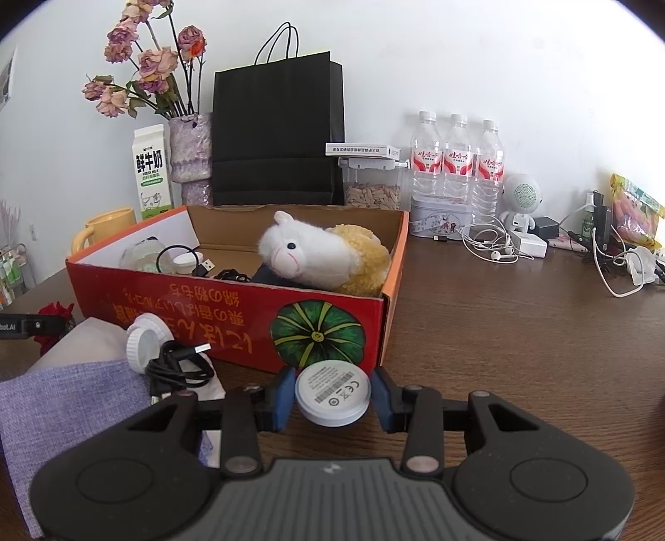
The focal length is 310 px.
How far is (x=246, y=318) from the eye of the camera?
190mm

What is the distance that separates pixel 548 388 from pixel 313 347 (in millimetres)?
180

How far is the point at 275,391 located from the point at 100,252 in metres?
0.319

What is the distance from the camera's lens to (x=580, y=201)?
0.496m

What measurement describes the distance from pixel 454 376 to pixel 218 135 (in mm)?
588

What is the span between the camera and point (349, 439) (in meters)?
0.163

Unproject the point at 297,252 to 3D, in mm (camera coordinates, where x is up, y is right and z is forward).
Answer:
(38, -28, 243)

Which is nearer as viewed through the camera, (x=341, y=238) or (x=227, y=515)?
(x=227, y=515)

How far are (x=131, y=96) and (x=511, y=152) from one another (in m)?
0.811

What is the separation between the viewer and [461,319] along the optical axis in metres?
0.275

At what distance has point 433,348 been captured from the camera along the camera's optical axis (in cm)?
23.7

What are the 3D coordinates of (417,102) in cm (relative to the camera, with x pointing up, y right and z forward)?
(39.5, 16.8, 50.8)

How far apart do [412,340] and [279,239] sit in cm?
13.8

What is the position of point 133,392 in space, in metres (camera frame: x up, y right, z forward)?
(-0.059, -0.128, 0.161)

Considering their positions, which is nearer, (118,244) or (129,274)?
(129,274)

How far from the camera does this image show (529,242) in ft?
1.421

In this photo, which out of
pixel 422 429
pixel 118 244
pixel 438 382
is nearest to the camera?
pixel 422 429

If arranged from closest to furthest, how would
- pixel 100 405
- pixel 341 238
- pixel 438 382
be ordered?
pixel 100 405 → pixel 438 382 → pixel 341 238

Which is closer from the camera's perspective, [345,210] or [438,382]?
[438,382]

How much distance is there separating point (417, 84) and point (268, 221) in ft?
1.383

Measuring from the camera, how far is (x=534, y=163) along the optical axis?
49.8cm

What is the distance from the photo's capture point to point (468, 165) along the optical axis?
1.642 ft

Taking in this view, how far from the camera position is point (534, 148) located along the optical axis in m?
0.483
